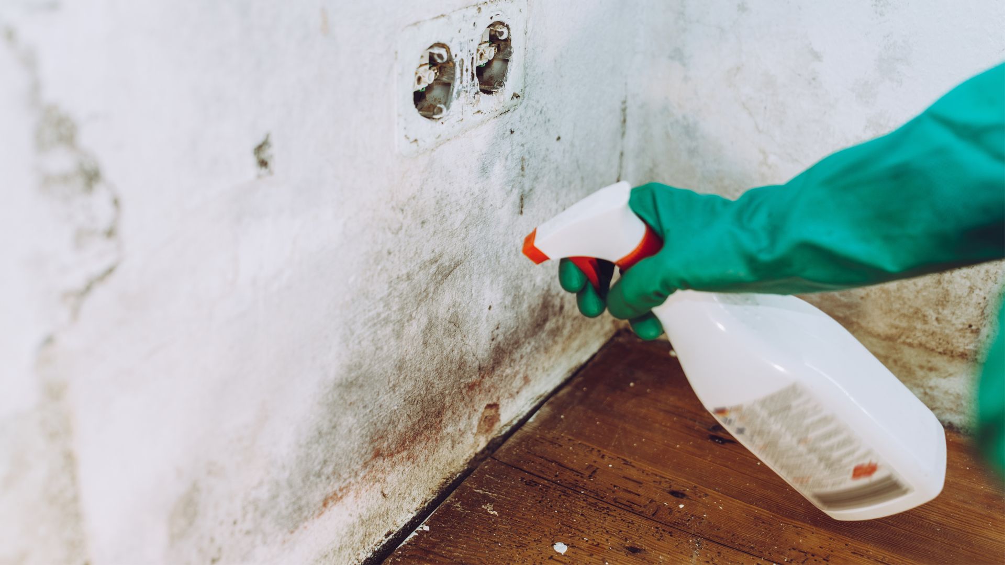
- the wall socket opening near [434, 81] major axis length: 4.5 cm
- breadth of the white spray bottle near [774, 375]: 9.1 cm
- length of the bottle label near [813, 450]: 12.6 cm
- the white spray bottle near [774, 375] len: 28.6 cm
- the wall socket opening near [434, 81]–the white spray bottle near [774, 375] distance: 26.8 cm
